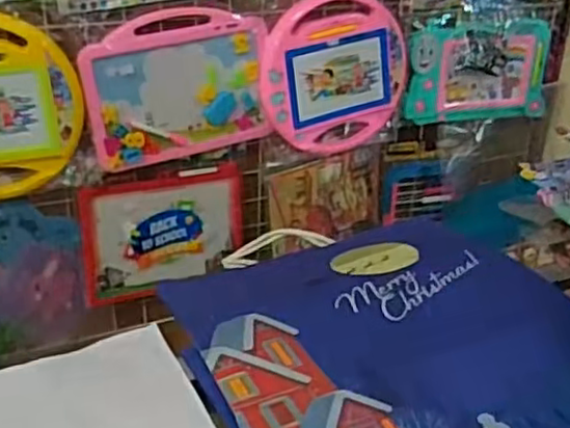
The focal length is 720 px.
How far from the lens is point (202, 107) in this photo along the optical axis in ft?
3.83

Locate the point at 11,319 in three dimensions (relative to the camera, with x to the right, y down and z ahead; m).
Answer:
(-0.468, 0.181, 1.239)

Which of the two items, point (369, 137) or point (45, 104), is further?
point (369, 137)

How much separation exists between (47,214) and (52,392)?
791 millimetres

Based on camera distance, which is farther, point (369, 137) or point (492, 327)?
point (369, 137)

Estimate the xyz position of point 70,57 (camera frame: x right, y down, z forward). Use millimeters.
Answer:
(-313, -228, 1046)

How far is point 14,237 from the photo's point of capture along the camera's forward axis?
117.0cm

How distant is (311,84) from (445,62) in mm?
270

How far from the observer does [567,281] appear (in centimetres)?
54.8

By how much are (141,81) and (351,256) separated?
63.6 centimetres

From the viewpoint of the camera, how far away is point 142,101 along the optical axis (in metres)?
1.13

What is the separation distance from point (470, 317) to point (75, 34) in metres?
0.78

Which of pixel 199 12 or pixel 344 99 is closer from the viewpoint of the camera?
pixel 199 12

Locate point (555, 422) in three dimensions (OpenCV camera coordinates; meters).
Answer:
(0.156, 0.120, 0.411)

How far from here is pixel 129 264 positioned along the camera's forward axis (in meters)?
1.25

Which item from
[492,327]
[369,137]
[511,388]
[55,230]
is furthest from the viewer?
[369,137]

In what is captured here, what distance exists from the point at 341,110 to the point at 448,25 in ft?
0.80

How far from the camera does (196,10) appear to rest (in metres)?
1.10

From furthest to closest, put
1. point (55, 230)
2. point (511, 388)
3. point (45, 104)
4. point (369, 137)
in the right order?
point (369, 137)
point (55, 230)
point (45, 104)
point (511, 388)

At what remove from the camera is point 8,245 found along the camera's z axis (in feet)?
3.86

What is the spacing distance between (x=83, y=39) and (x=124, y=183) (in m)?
0.25

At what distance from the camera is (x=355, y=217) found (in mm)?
1395

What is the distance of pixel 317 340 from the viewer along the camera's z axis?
46.4cm
